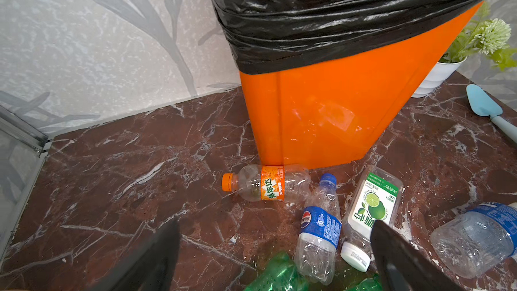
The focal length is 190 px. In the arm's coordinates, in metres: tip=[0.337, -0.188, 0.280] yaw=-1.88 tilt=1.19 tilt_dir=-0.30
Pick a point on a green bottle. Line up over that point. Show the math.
Green bottle: at (280, 280)
Going straight down, the gripper lands at: (274, 278)
Error right in the image ≈ 0.007 m
Error up in the image ≈ -0.001 m
Image right, in the arm's axes = (cos(yaw), sin(yaw)) = (cos(-1.88), sin(-1.88)) = (-0.304, -0.953)
Image up, in the arm's axes = (-sin(yaw), cos(yaw)) = (0.953, -0.304)
Move = error right × image right + error up × image up = 0.007 × (-0.304, -0.953) + (-0.001) × (0.953, -0.304) = (-0.003, -0.006) m
Target = tip + move = (0.337, -0.188) + (-0.003, -0.006) = (0.334, -0.194) m
Distance to move = √((-0.003)² + (-0.006)²) = 0.007 m
Lined up before the move (within 0.02 m)? 0.007 < 0.02, so yes
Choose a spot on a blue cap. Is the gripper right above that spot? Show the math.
Blue cap: at (328, 177)
Going straight down, the gripper lands at: (274, 278)
Error right in the image ≈ 0.101 m
Error up in the image ≈ 0.144 m
Image right, in the arm's axes = (cos(yaw), sin(yaw)) = (cos(-1.88), sin(-1.88)) = (-0.304, -0.953)
Image up, in the arm's axes = (-sin(yaw), cos(yaw)) = (0.953, -0.304)
Move = error right × image right + error up × image up = 0.101 × (-0.304, -0.953) + 0.144 × (0.953, -0.304) = (0.107, -0.140) m
Target = tip + move = (0.337, -0.188) + (0.107, -0.140) = (0.444, -0.328) m
Distance to move = √(0.107² + (-0.140)²) = 0.176 m
Lined up (within 0.02 m)? 0.176 ≥ 0.02, so no
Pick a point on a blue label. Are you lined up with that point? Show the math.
Blue label: at (320, 224)
Going straight down, the gripper lands at: (274, 278)
Error right in the image ≈ 0.071 m
Error up in the image ≈ 0.064 m
Image right, in the arm's axes = (cos(yaw), sin(yaw)) = (cos(-1.88), sin(-1.88)) = (-0.304, -0.953)
Image up, in the arm's axes = (-sin(yaw), cos(yaw)) = (0.953, -0.304)
Move = error right × image right + error up × image up = 0.071 × (-0.304, -0.953) + 0.064 × (0.953, -0.304) = (0.039, -0.087) m
Target = tip + move = (0.337, -0.188) + (0.039, -0.087) = (0.376, -0.275) m
Distance to move = √(0.039² + (-0.087)²) = 0.095 m
Lined up (within 0.02 m)? 0.095 ≥ 0.02, so no
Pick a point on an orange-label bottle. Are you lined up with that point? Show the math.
Orange-label bottle: at (272, 177)
Going straight down, the gripper lands at: (274, 278)
Error right in the image ≈ -0.003 m
Error up in the image ≈ 0.130 m
Image right, in the arm's axes = (cos(yaw), sin(yaw)) = (cos(-1.88), sin(-1.88)) = (-0.304, -0.953)
Image up, in the arm's axes = (-sin(yaw), cos(yaw)) = (0.953, -0.304)
Move = error right × image right + error up × image up = -0.003 × (-0.304, -0.953) + 0.130 × (0.953, -0.304) = (0.125, -0.037) m
Target = tip + move = (0.337, -0.188) + (0.125, -0.037) = (0.462, -0.225) m
Distance to move = √(0.125² + (-0.037)²) = 0.130 m
Lined up (within 0.02 m)? 0.130 ≥ 0.02, so no
